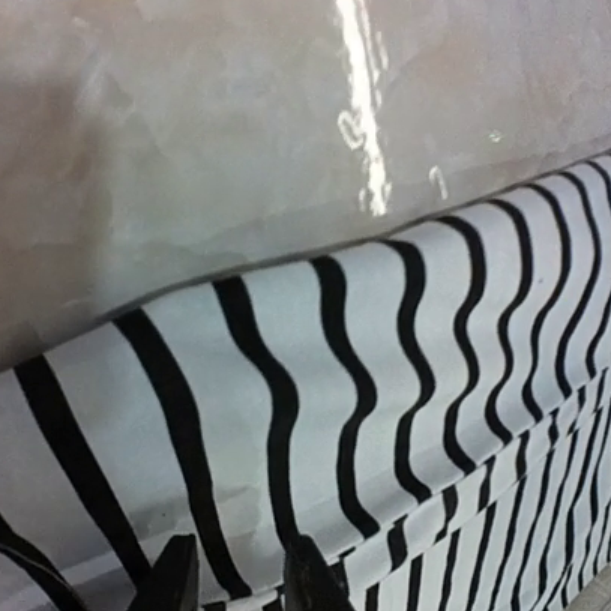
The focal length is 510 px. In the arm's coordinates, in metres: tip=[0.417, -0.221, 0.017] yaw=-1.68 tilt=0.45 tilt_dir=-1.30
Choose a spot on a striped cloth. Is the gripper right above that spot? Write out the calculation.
Striped cloth: at (364, 362)
Where the gripper would land: (218, 523)
Error right in the image ≈ 0.034 m
Error up in the image ≈ 0.033 m
Image right, in the arm's axes = (cos(yaw), sin(yaw)) = (cos(-1.68), sin(-1.68)) = (-0.109, -0.994)
Image up, in the arm's axes = (-sin(yaw), cos(yaw)) = (0.994, -0.109)
Move = error right × image right + error up × image up = 0.034 × (-0.109, -0.994) + 0.033 × (0.994, -0.109) = (0.029, -0.037) m
New position = tip + move = (0.417, -0.221) + (0.029, -0.037) = (0.446, -0.258) m
Length of the move = √(0.029² + (-0.037)²) = 0.047 m
Lined up (within 0.02 m)? 0.047 ≥ 0.02, so no
